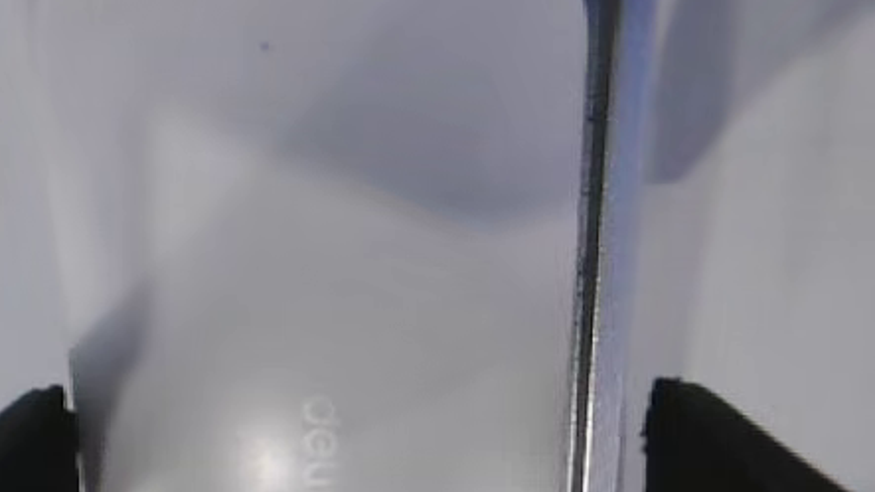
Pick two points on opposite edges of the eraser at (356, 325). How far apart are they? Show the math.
True size ≈ 5.9 cm
Edge pixels: (72, 325), (571, 325)
Size in pixels = 571 - 72 = 499 px
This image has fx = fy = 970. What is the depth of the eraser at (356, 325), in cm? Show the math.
Distance from the camera = focal length × true size / size in pixels = 970 × 5.9 / 499 = 11.5 cm
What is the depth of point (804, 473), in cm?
9.5
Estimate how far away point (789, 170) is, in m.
0.15
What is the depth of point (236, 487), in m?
0.12
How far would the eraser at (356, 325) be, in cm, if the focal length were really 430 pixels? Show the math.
Distance from the camera = focal length × true size / size in pixels = 430 × 5.9 / 499 = 5.1 cm
